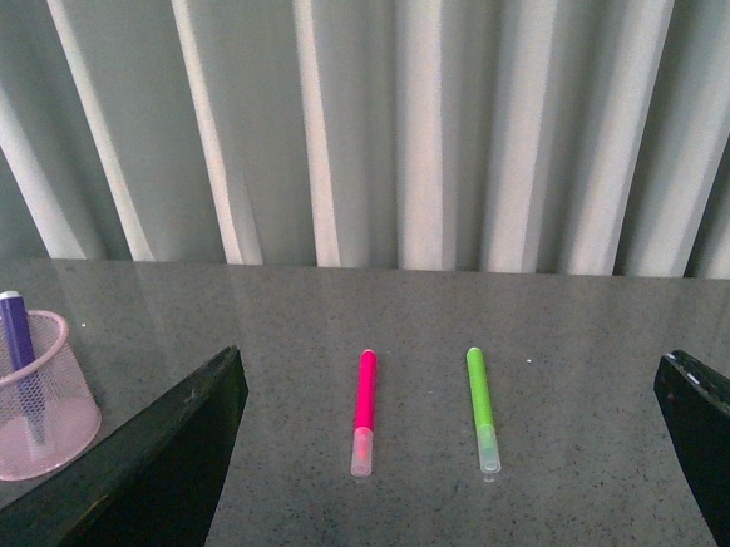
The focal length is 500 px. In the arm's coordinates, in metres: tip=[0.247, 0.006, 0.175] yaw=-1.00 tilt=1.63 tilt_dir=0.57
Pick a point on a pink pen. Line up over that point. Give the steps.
Pink pen: at (366, 389)
Going straight down, the gripper lands: below the picture
Gap right in the picture: about -0.046 m
Gap up in the picture: about 0.267 m
Picture right, in the arm's axes = (cos(yaw), sin(yaw)) = (cos(-1.00), sin(-1.00)) = (0.540, -0.841)
Picture up, in the arm's axes = (-sin(yaw), cos(yaw)) = (0.841, 0.540)
Move = gap right * picture right + gap up * picture up = -0.046 * (0.540, -0.841) + 0.267 * (0.841, 0.540) = (0.200, 0.183) m
Target = tip + move = (0.247, 0.006) + (0.200, 0.183) = (0.447, 0.189) m
Distance to move = sqrt(0.200^2 + 0.183^2) = 0.271 m
Lined up before the move (within 0.02 m)? 0.271 >= 0.02, so no
